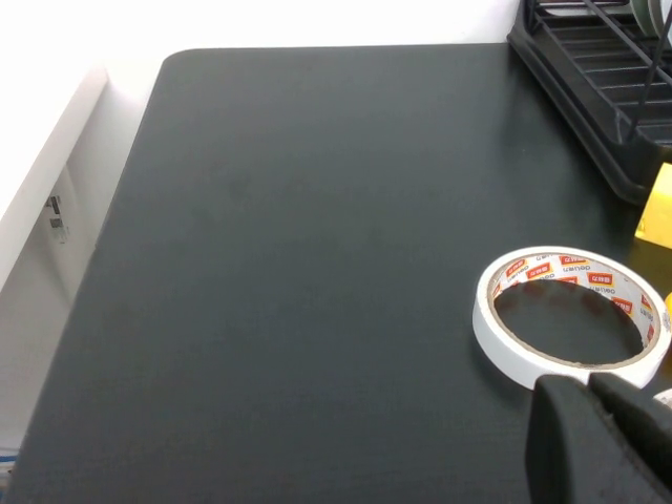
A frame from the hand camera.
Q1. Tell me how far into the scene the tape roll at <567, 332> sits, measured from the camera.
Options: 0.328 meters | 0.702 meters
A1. 0.328 meters

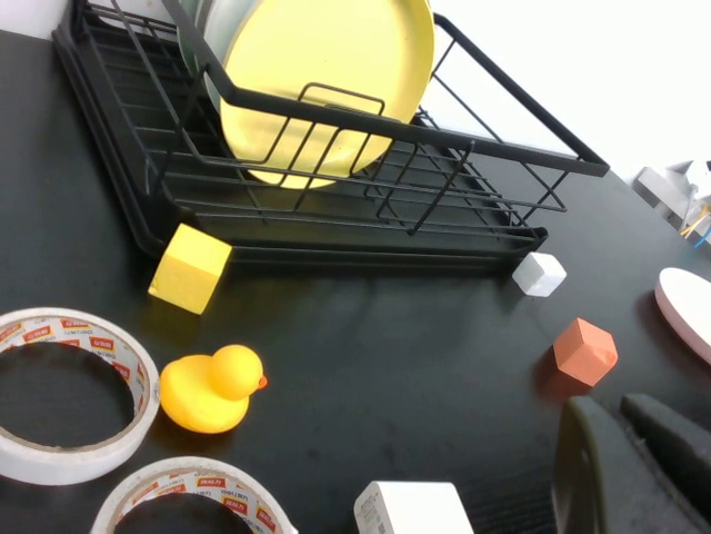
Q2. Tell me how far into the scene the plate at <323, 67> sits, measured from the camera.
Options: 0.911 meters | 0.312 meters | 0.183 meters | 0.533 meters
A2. 0.533 meters

